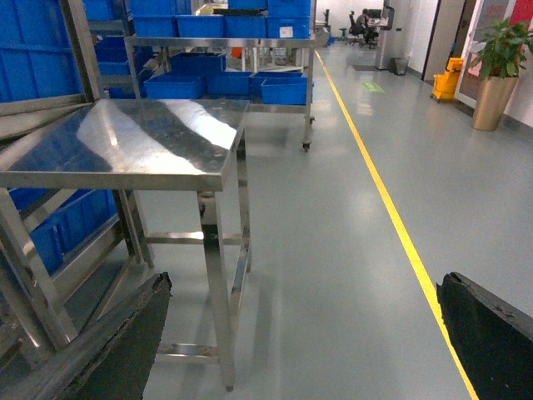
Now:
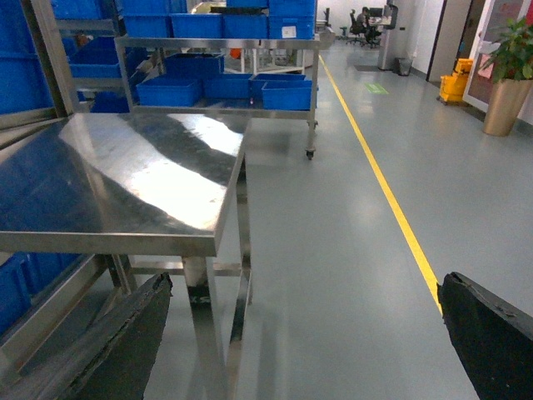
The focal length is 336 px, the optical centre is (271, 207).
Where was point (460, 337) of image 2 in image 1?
on the gripper
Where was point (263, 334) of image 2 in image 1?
[260, 296]
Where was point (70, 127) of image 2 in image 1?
[96, 110]
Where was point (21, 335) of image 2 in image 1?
[57, 283]
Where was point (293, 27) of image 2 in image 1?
[290, 28]
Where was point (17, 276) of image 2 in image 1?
[53, 235]
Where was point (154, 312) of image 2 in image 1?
on the gripper
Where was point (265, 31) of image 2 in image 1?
[264, 31]
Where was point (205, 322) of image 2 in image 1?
[212, 249]
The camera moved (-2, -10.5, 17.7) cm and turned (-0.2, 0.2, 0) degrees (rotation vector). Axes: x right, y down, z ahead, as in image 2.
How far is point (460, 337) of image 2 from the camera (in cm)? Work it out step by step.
Same point in image 1: it moves with the camera, so can't triangulate
Estimated depth ≈ 9.1 cm
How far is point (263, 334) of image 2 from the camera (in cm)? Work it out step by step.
Same point in image 1: (260, 296)
Lens distortion: small
With the camera's turn undone = (260, 296) rotated by (0.2, -0.2, 0) degrees = (259, 295)
Parallax in y = 295 - 334 = -39 px
Pixels from centre = 295 - 207 = 88 px
Depth = (focal length * move down - pixels from centre * move ahead) / parallax = (336 * (-10.5) - 88 * 17.7) / (-39) = (-3528 - 1557.6) / (-39) = -5085.6 / (-39) = 130.4 cm
